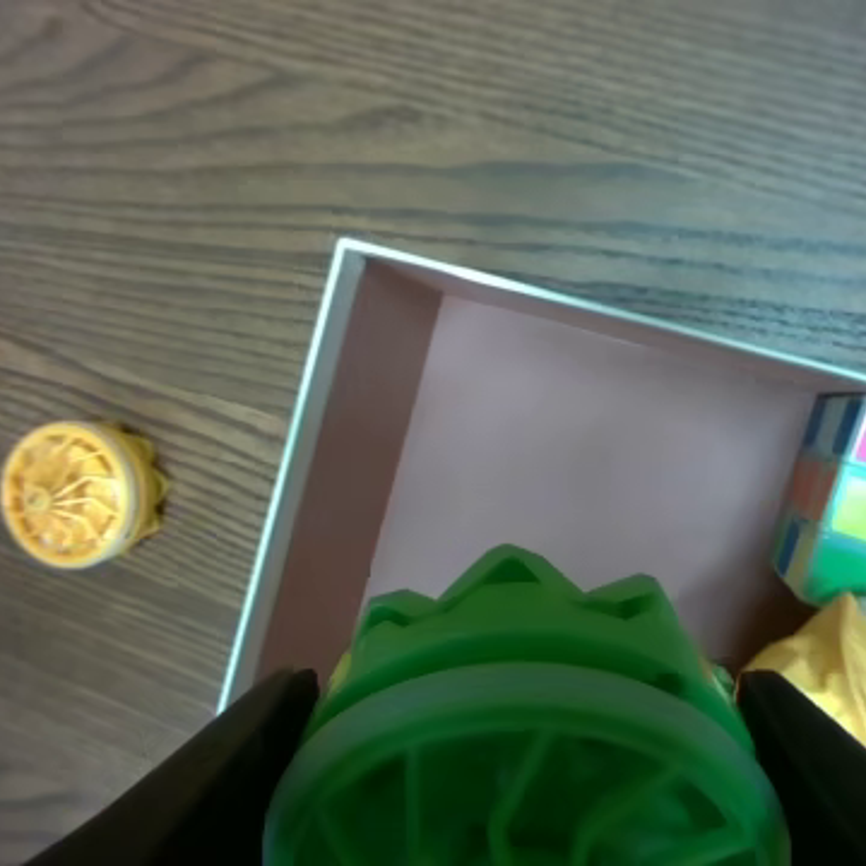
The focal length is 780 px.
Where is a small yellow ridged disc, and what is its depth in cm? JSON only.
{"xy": [82, 484], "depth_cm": 27.0}
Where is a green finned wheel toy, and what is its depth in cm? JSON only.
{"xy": [528, 737], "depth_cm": 7.1}
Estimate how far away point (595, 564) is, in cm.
26.5
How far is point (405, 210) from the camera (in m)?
0.273
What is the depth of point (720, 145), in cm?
25.5
